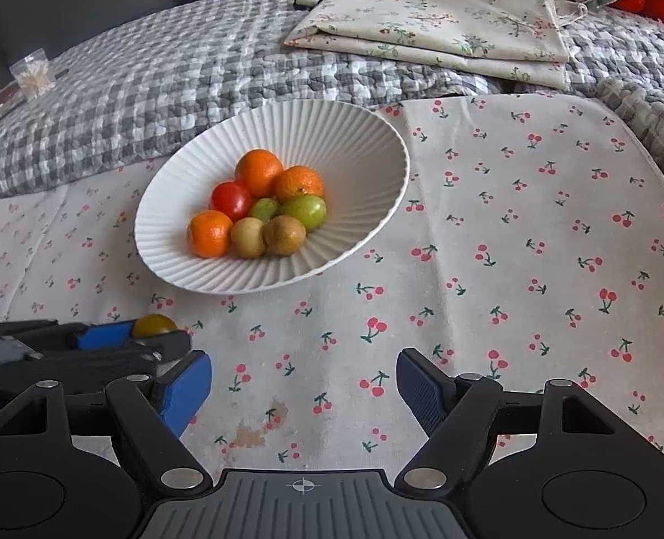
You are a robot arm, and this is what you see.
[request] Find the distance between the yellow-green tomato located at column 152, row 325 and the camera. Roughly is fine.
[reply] around 24 cm
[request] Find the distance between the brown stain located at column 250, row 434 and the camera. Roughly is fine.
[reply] around 22 cm
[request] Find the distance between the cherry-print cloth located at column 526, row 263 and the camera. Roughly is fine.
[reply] around 26 cm
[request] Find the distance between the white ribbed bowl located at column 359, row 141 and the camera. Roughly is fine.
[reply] around 33 cm
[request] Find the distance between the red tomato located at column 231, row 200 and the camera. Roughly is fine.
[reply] around 30 cm
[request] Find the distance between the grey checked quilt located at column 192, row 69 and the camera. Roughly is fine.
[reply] around 43 cm
